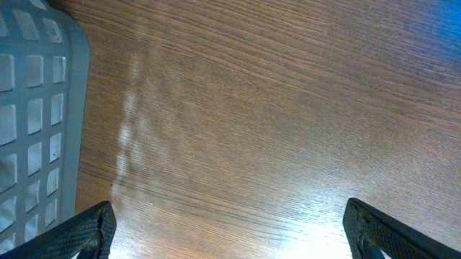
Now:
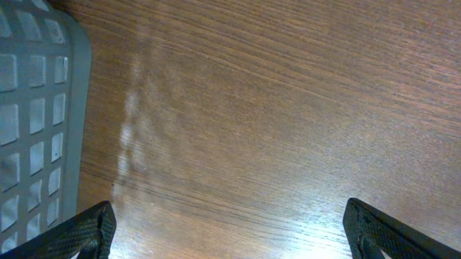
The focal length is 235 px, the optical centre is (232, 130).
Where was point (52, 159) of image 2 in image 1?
[51, 159]
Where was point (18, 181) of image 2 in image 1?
[15, 182]
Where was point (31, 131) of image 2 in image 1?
[29, 131]
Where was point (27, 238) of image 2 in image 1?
[24, 239]
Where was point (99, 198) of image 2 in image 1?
[98, 198]
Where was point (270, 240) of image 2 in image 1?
[269, 240]
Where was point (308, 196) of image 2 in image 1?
[307, 196]
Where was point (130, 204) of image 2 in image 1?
[129, 204]
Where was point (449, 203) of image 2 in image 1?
[447, 202]
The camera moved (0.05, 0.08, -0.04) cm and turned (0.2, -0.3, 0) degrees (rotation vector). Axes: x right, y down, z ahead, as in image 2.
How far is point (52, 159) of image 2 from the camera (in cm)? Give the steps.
Match in image 1: (51, 159)
Lens distortion: small
Without the rotation = (51, 159) rotated by (-0.2, 0.3, 0) degrees = (53, 160)
Disparity in x = 53 − 52 = 1 px, too small to triangulate
Depth ≈ 21.4 cm
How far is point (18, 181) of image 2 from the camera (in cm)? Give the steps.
Match in image 1: (15, 182)
Lens distortion: small
Without the rotation = (15, 182) rotated by (-0.2, 0.3, 0) degrees = (17, 183)
Disparity in y = 183 − 181 = 2 px, too small to triangulate
Depth ≈ 18.0 cm
